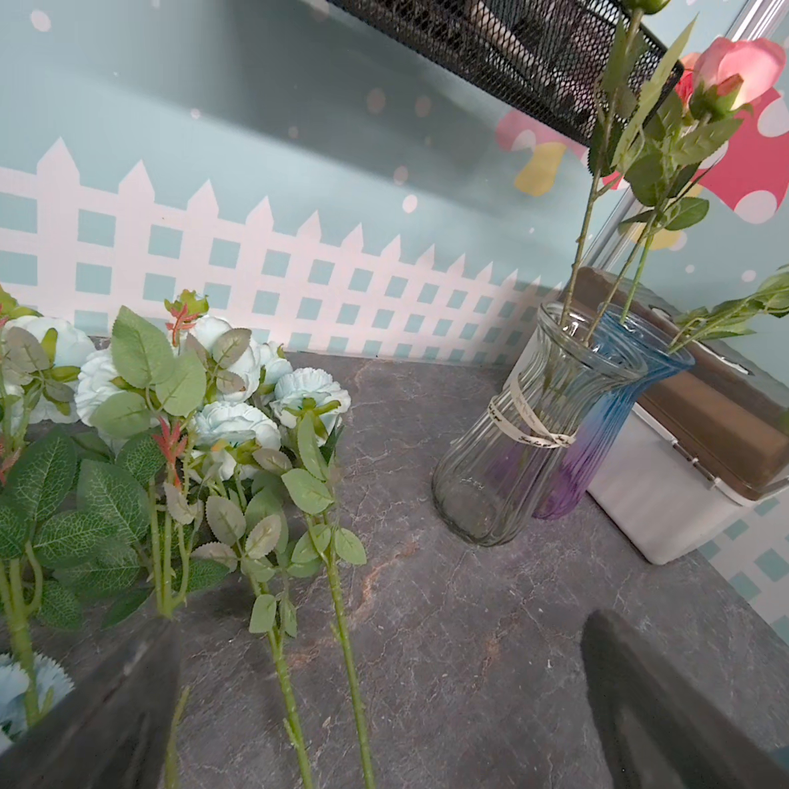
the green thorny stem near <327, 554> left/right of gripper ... Left.
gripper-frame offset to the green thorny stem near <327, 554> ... 3.8 cm left, 16.0 cm down and 17.6 cm forward.
